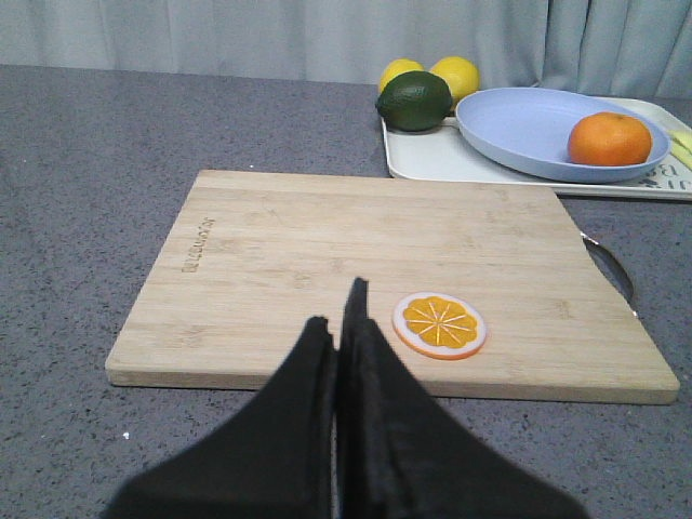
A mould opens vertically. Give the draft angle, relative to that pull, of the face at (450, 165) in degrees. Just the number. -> 89
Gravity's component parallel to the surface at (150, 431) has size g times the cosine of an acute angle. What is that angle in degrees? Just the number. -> 90
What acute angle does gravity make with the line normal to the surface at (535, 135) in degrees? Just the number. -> 0
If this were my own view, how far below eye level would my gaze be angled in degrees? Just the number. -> 37
